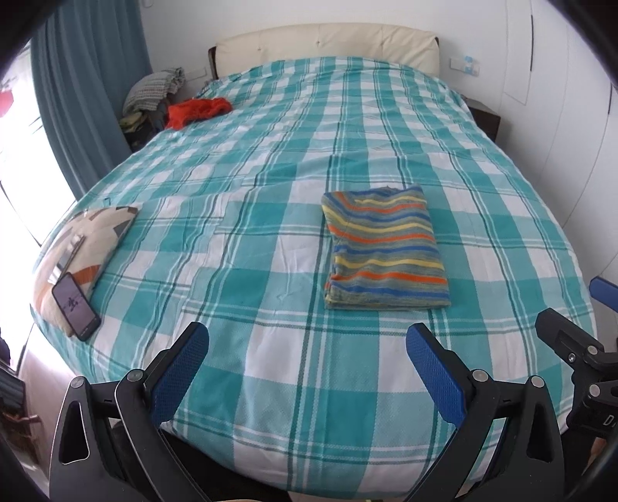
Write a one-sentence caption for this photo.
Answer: Black gripper jaws with blue pads reach over a bed with a checked cover and a folded striped cloth on it.
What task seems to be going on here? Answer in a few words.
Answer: Folding or tidying clothes
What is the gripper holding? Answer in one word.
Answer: Nothing
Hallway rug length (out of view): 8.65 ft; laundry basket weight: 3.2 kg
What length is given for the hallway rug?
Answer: 8.65 ft
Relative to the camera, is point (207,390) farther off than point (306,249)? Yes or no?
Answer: no
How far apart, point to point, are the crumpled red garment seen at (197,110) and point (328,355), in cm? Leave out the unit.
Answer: 138.1
